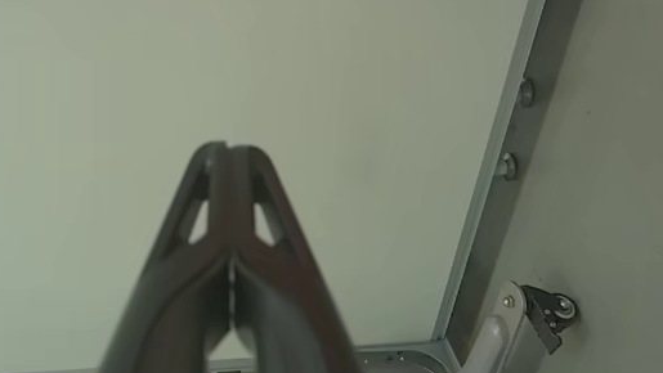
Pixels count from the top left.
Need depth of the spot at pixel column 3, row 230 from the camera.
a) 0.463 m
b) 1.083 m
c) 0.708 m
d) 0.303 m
c
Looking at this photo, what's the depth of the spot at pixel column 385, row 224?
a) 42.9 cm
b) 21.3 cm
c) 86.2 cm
c
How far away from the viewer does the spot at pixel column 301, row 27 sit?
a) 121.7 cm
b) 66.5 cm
b
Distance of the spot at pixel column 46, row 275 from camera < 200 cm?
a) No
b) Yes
b
